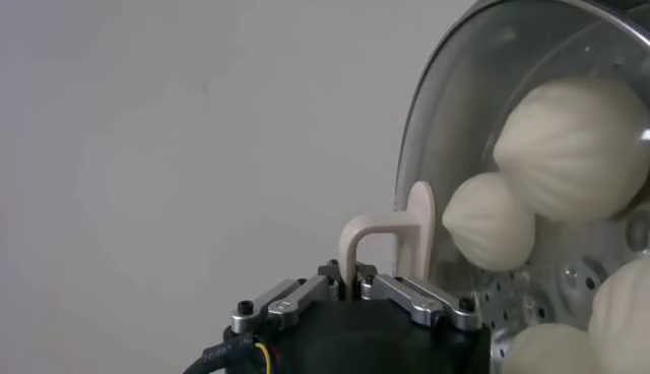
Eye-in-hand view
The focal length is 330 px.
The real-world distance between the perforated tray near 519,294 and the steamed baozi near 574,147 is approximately 13.9 cm.
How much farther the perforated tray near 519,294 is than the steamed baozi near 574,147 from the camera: 9.1 cm.
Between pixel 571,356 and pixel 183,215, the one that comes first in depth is pixel 571,356.
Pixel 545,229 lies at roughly 23.0 cm from the camera.
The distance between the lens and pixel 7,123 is 45.0 cm.
